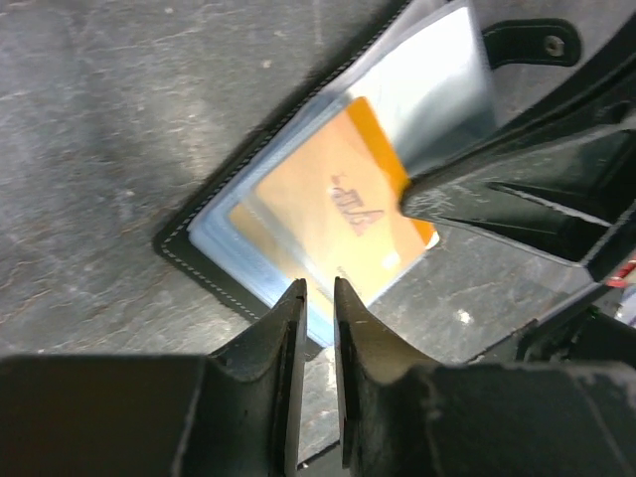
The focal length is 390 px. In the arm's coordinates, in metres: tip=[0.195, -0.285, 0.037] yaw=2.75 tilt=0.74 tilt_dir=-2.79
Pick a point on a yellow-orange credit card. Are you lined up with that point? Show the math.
Yellow-orange credit card: at (323, 216)
Going straight down, the gripper lands at: (297, 275)
Offset right in the picture ≈ 0.012 m
Offset up in the picture ≈ 0.024 m
Picture right, in the arm's axes = (cos(yaw), sin(yaw)) = (cos(2.75), sin(2.75)) = (-0.924, 0.382)
Picture up, in the arm's axes = (-sin(yaw), cos(yaw)) = (-0.382, -0.924)
Move = offset right × picture right + offset up × picture up = 0.012 × (-0.924, 0.382) + 0.024 × (-0.382, -0.924) = (-0.020, -0.018) m
Goal = tip + move = (0.195, -0.285) + (-0.020, -0.018) = (0.175, -0.303) m
Length of the move = √((-0.020)² + (-0.018)²) = 0.027 m
Lined up (within 0.02 m)? 0.027 ≥ 0.02, so no
